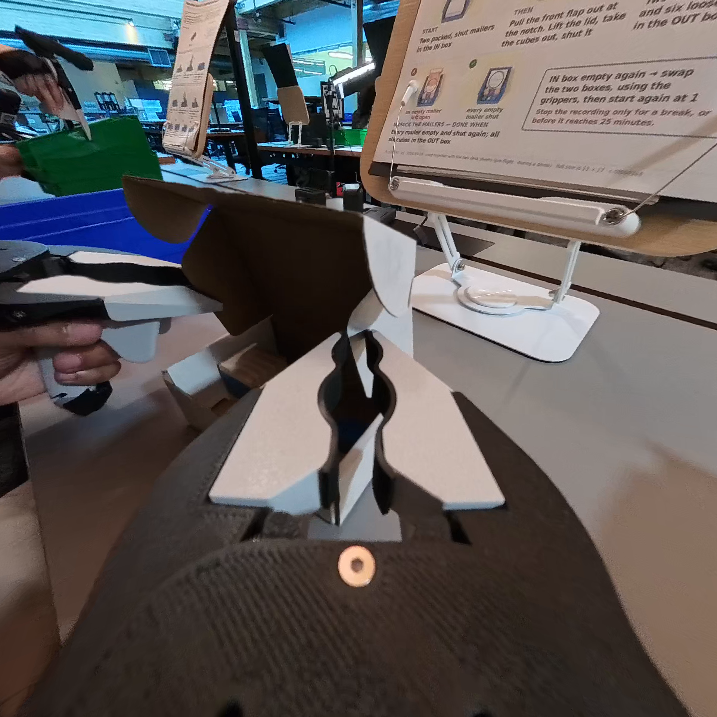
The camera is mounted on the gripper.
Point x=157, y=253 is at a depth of 39.4 centimeters.
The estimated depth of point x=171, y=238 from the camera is 19.0 centimeters.
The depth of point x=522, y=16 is 23.6 centimeters.
